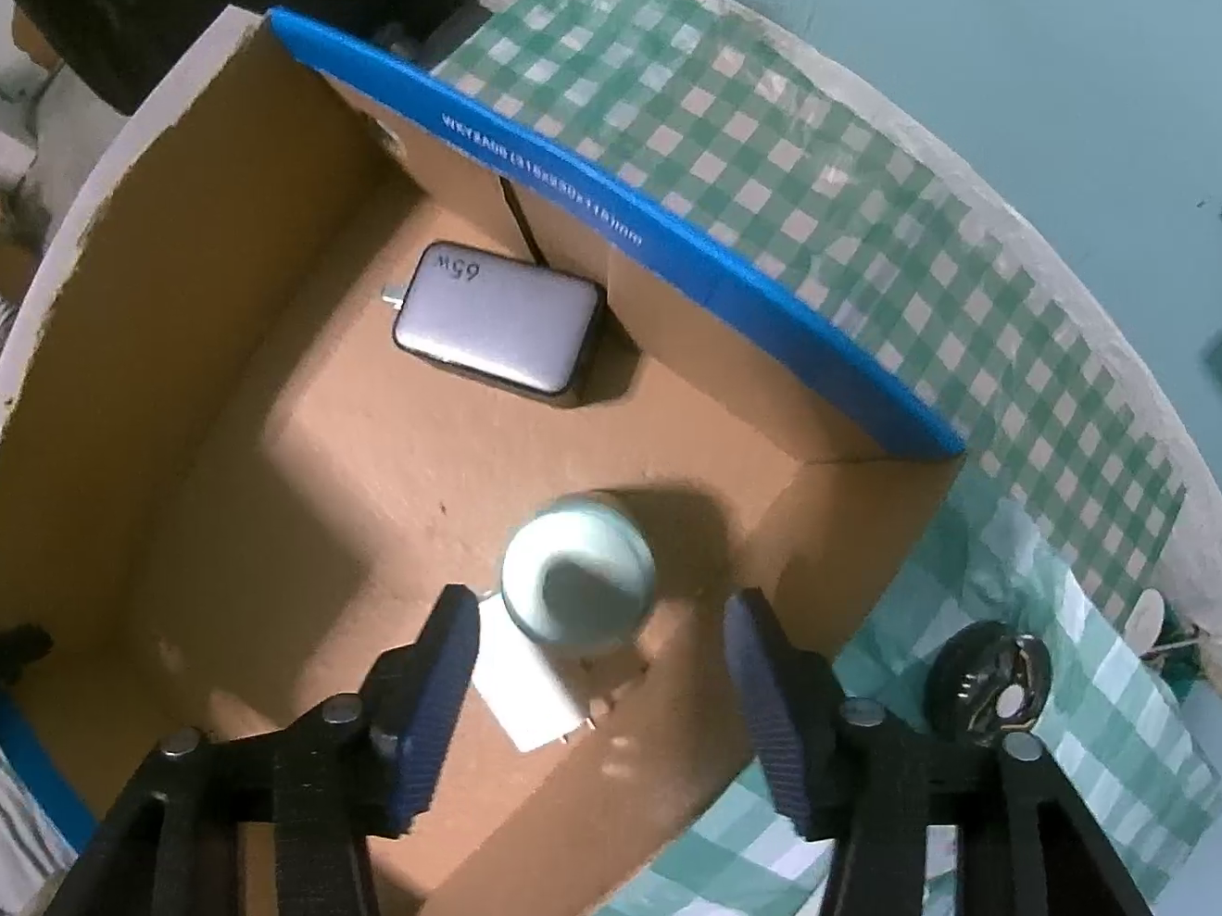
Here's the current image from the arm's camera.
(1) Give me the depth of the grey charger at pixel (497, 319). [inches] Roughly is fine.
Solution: about 7 inches
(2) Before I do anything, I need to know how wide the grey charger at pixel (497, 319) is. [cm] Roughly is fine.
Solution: about 4 centimetres
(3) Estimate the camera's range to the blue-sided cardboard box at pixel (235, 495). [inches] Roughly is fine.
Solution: about 9 inches
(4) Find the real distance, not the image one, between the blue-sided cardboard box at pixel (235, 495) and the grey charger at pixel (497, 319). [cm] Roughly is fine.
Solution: about 15 centimetres
